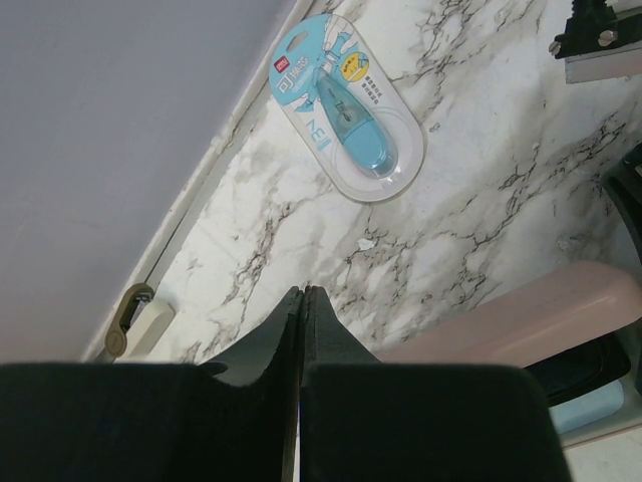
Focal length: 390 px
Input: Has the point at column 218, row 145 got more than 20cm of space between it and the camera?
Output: yes
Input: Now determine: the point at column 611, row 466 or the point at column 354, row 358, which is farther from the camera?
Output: the point at column 611, row 466
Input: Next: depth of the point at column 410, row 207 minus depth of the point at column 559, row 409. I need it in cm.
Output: 4.9cm
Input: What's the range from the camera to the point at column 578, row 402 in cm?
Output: 21.2cm
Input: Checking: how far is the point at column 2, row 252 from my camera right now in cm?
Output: 28.5cm
